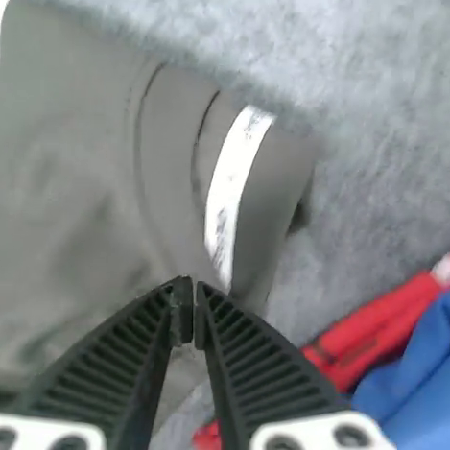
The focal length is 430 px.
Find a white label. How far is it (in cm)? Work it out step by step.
Pixel: (227, 195)
Opposite edges: (214, 261), (254, 107)
Apparent size = √((254 − 214)² + (261 − 107)²) = 159 px
Real size ≈ 5.9 cm
Distance = focal length × real size / apparent size = 430 × 5.9 / 159 = 16.0 cm
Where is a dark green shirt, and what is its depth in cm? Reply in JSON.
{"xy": [32, 201], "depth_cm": 15.8}
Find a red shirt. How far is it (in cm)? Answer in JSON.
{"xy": [376, 340], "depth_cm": 16.8}
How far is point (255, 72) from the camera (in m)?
0.154
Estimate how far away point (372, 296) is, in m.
0.184
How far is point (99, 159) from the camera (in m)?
0.156
